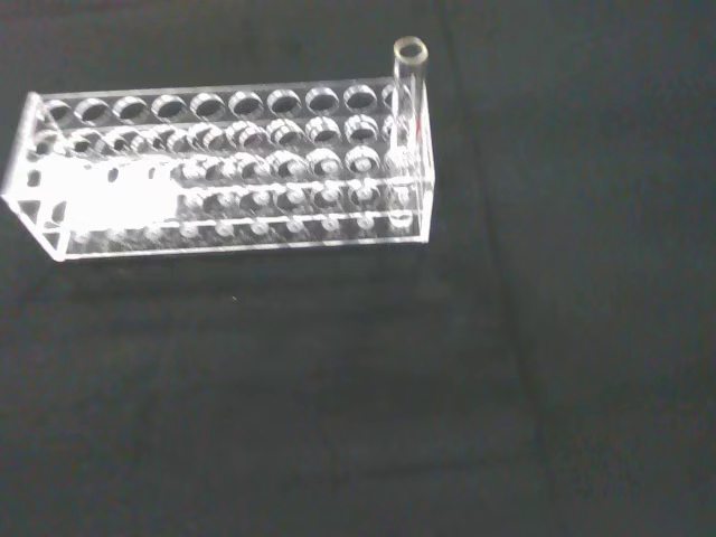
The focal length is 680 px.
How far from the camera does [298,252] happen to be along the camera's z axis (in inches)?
17.89

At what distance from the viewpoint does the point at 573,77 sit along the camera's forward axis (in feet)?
1.721

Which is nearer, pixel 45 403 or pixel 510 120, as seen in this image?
pixel 45 403

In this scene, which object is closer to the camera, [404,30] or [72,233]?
[72,233]

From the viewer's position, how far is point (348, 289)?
0.440 m

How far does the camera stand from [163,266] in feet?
1.483

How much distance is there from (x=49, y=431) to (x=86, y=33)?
33.2 centimetres

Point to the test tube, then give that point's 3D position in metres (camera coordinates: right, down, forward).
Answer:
(408, 101), at (0.028, -0.101, 0.409)

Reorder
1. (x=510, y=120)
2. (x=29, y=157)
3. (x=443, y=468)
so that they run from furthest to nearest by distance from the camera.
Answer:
(x=510, y=120) > (x=29, y=157) > (x=443, y=468)

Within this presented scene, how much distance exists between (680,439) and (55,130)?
0.425 metres

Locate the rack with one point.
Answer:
(225,168)

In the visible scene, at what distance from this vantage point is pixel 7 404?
0.409 m

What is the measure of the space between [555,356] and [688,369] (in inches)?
3.04

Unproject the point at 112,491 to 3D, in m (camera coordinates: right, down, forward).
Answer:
(-0.138, 0.124, 0.383)

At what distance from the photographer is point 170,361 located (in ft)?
1.374

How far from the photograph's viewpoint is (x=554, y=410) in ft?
1.309

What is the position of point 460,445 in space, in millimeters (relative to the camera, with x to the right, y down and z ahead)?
(56, 100, 390)

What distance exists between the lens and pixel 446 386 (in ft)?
1.336

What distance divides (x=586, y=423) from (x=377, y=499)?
127 millimetres
